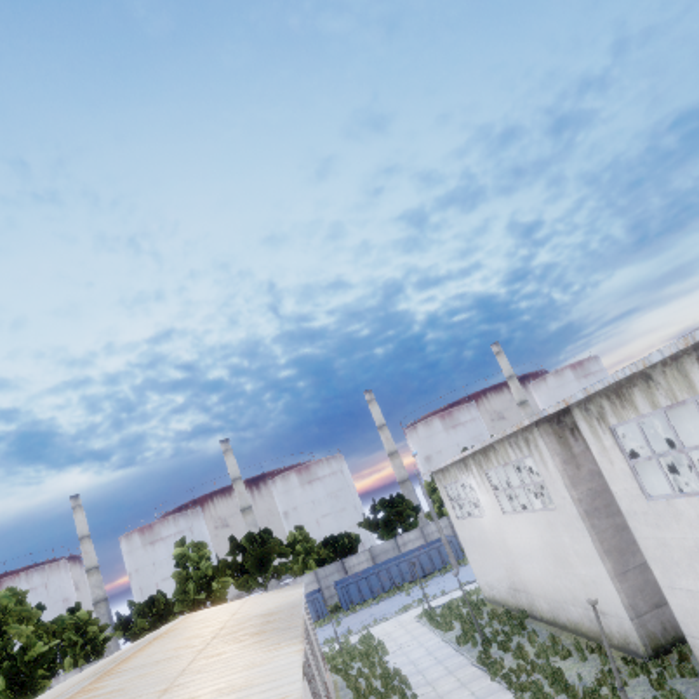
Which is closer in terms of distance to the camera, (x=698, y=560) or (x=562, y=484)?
(x=698, y=560)

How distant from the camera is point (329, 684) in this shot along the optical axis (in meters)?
23.9

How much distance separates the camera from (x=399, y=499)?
60867 millimetres

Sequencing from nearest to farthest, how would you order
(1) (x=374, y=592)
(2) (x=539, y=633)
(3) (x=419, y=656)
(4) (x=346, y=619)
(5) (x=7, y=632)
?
(2) (x=539, y=633) < (3) (x=419, y=656) < (5) (x=7, y=632) < (4) (x=346, y=619) < (1) (x=374, y=592)

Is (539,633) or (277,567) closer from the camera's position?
(539,633)

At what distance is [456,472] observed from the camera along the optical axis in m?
29.6

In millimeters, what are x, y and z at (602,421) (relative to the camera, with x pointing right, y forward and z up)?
(6887, 15267, -2038)

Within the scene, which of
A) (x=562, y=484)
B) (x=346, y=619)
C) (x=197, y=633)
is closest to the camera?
(x=562, y=484)

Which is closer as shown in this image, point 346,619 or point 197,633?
point 197,633

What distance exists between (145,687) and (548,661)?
14.0m

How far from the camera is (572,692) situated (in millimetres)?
16473

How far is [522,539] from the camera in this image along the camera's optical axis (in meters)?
23.7

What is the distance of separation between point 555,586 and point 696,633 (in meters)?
7.98

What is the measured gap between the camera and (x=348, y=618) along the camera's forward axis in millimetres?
44604

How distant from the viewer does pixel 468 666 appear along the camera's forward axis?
22.9 metres

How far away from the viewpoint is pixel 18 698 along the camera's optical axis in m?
28.2

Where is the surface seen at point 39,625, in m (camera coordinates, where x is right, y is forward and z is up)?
(-17.58, 30.85, -15.71)

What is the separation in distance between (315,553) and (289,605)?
43326 millimetres

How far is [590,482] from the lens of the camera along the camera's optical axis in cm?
1863

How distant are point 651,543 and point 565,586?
7.22 meters

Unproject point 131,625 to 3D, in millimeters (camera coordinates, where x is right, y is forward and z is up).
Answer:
(-22941, 57393, -29150)

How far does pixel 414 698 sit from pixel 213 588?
4105 cm

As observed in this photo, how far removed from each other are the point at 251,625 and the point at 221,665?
584 centimetres
